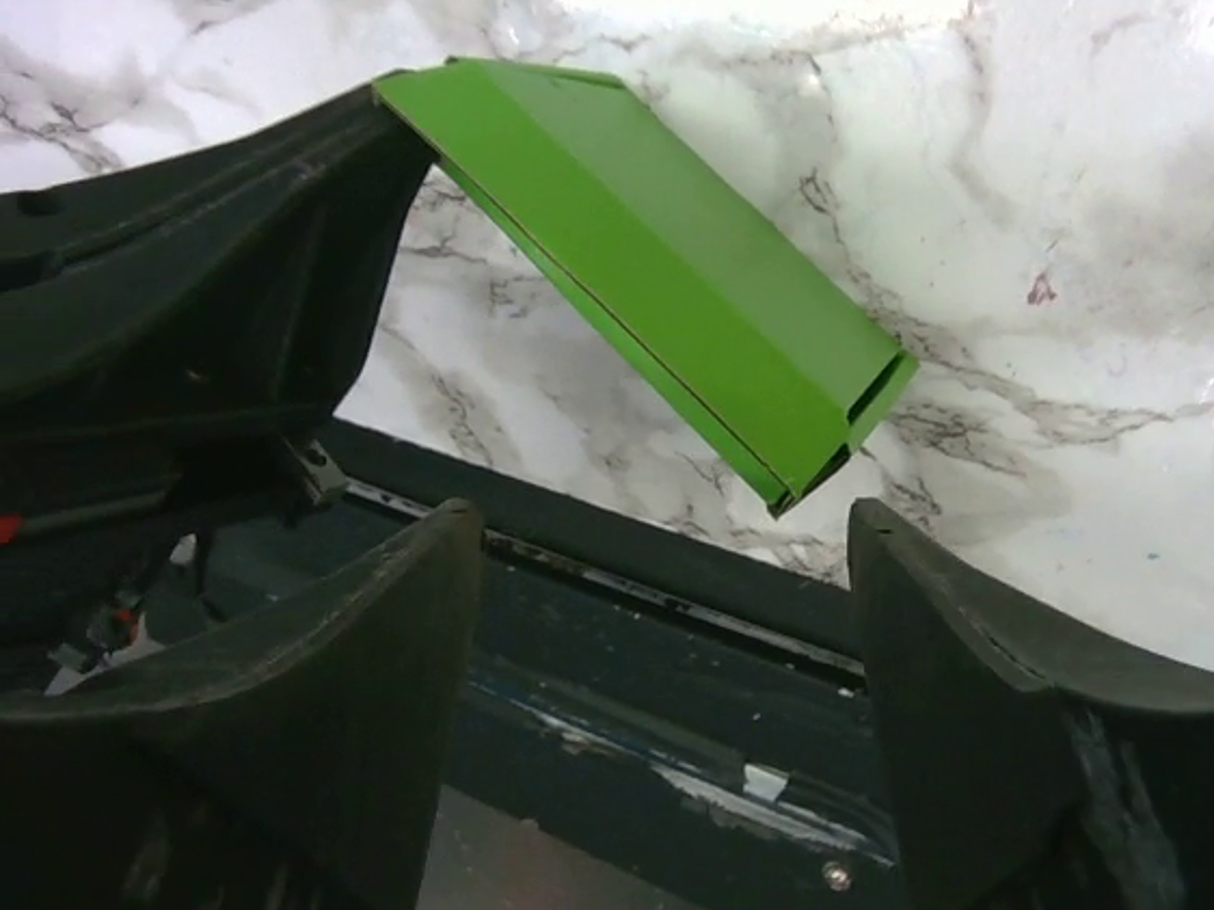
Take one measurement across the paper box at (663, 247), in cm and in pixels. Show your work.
Physical size ~ 12.4 cm
Edge pixels: (484, 61), (857, 449)
Size in the image = sqrt((857 - 484)**2 + (449 - 61)**2) = 538 px
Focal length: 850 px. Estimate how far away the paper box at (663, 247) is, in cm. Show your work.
Distance = focal length * physical size / size in the image = 850 * 12.4 / 538 = 19.6 cm
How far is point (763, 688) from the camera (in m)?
0.306
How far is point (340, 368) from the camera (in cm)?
21.0
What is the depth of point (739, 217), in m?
0.240
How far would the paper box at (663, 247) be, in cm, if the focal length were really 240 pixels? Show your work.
Distance = focal length * physical size / size in the image = 240 * 12.4 / 538 = 5.5 cm
